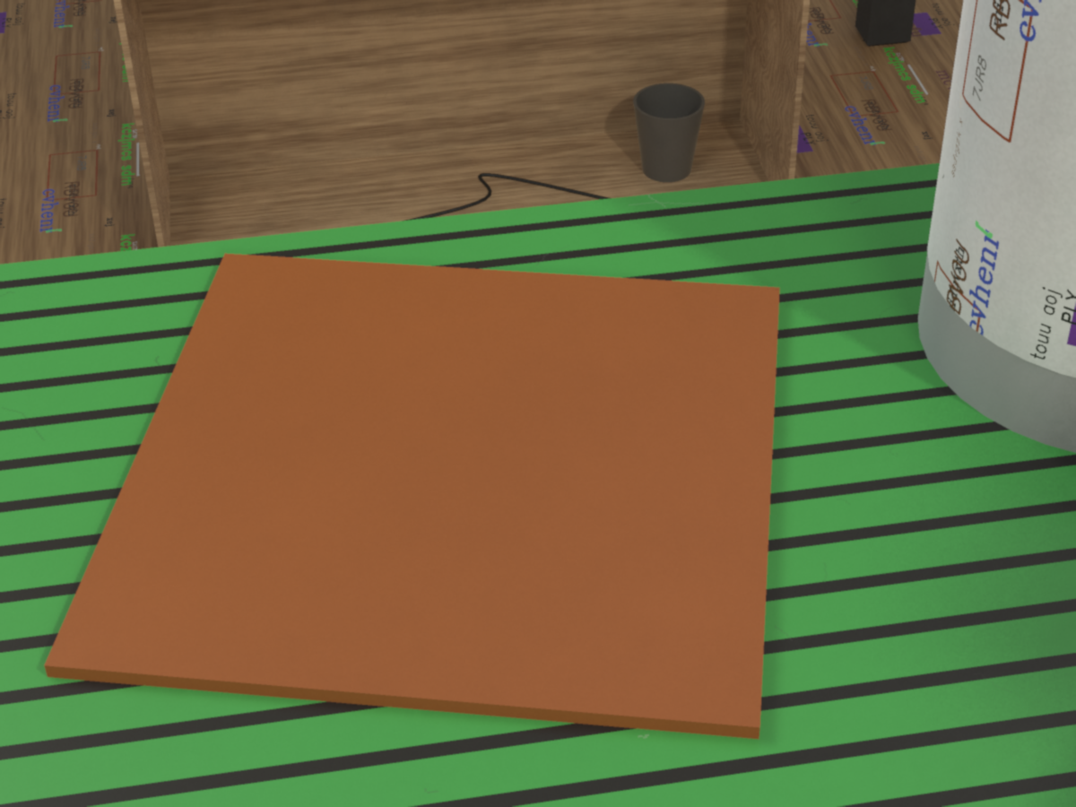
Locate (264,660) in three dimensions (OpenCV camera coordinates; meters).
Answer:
(-0.039, 0.037, 0.267)

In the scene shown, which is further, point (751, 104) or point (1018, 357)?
point (751, 104)

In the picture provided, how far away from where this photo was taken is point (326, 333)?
32.6cm

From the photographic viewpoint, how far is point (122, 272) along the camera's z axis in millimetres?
345

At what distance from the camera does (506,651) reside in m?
0.267

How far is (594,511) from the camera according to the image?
29.0cm

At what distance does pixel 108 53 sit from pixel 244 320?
1.890m

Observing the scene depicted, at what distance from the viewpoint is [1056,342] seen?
0.291 meters

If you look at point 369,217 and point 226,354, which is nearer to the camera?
point 226,354

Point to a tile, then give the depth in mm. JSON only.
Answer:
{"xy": [450, 498], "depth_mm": 292}

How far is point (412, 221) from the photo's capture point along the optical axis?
14.01 inches

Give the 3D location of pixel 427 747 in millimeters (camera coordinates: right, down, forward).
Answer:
(-15, 48, 257)

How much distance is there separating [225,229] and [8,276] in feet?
4.979

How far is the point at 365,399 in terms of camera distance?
0.311 meters

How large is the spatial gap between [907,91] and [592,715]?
73.11 inches

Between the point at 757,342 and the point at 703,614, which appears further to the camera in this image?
the point at 757,342

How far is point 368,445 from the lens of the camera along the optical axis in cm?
30.2

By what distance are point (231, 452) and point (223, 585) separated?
30mm
